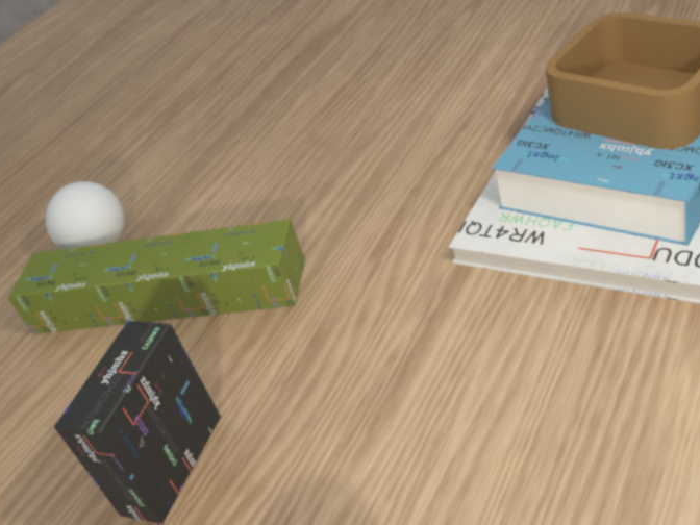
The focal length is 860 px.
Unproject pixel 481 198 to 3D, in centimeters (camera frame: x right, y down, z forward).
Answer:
(8.8, -4.3, 57.4)

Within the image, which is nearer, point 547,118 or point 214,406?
point 214,406

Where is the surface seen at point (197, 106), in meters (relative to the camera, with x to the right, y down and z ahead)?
(-0.143, -0.146, 0.808)

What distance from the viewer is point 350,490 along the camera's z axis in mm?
443

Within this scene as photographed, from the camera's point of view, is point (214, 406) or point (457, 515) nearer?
point (457, 515)

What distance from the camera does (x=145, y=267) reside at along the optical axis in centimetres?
57.0

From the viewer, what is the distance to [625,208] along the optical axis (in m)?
0.504

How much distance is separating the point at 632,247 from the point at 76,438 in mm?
324

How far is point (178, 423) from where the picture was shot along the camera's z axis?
1.523 feet

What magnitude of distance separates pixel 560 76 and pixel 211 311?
0.270 m

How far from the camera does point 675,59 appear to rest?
56.0 centimetres

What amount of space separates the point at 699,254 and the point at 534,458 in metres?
0.158

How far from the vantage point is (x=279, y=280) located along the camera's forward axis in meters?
0.546

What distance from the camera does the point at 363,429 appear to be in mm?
470

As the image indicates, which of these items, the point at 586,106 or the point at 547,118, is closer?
the point at 586,106

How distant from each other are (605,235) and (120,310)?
31.9cm

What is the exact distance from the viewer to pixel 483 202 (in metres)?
0.570
